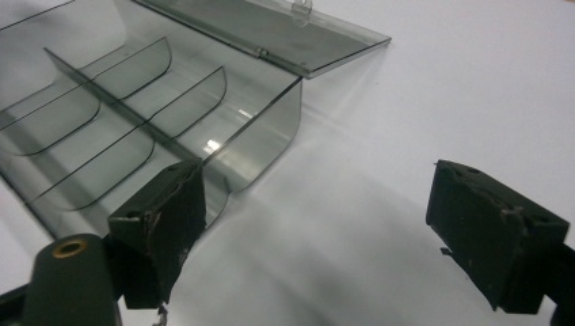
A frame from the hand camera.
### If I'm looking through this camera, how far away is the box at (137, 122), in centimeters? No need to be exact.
roughly 19 cm

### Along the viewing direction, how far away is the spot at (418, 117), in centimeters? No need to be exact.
roughly 19 cm

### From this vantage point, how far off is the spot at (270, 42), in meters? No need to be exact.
roughly 0.24 m

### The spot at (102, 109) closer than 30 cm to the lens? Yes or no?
yes

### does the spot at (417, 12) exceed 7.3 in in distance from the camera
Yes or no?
yes

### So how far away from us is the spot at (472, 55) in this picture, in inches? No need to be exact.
roughly 9 in

